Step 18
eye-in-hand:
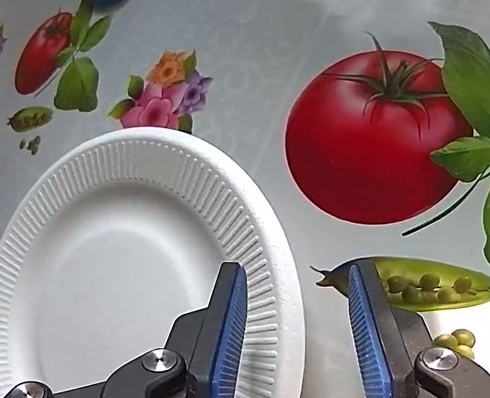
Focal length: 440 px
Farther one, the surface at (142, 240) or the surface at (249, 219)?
The surface at (142, 240) sits farther back.
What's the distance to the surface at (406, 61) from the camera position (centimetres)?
It's roughly 15.2cm from the lens.
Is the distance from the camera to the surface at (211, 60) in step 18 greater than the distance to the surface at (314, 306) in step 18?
Yes.
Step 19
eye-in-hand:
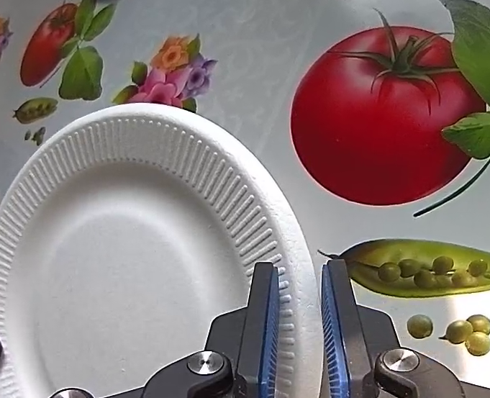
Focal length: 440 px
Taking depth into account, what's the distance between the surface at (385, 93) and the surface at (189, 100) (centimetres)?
Around 8.6cm.
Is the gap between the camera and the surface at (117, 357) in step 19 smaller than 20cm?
Yes.
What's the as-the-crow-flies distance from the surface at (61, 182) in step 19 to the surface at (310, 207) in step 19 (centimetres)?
Looks like 11.2cm.
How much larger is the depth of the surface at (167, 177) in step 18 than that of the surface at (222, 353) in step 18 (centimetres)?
by 8.6cm
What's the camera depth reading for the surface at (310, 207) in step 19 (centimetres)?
Close to 14.7cm.
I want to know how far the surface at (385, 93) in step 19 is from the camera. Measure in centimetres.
Maybe 14.4cm.
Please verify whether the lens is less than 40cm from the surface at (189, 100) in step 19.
Yes.
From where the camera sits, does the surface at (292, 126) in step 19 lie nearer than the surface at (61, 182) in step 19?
Yes.
